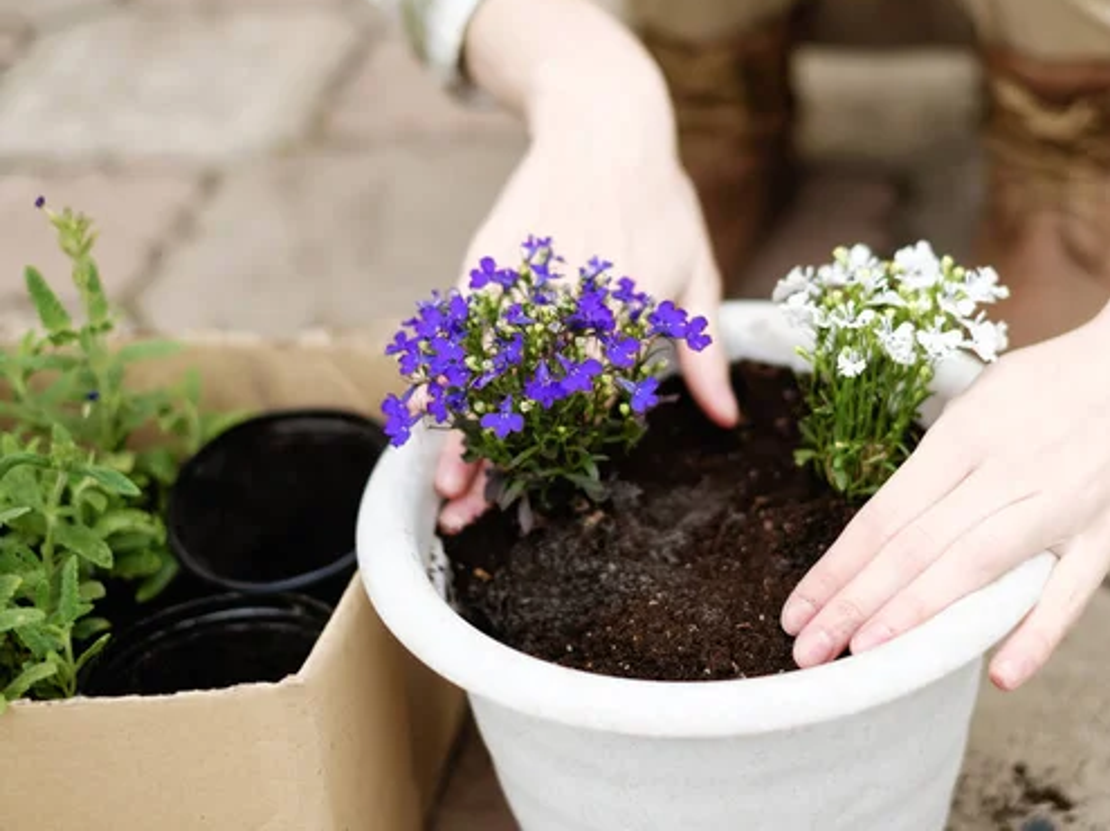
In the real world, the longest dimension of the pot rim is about 222 mm.
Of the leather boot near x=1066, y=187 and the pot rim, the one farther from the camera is the leather boot.
